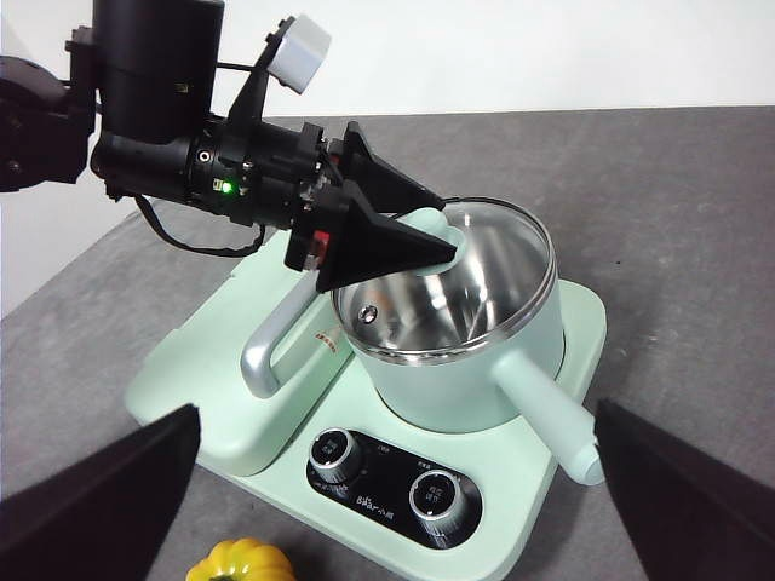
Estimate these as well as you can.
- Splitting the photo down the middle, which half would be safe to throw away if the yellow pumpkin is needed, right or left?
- right
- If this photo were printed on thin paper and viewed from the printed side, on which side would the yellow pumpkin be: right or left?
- left
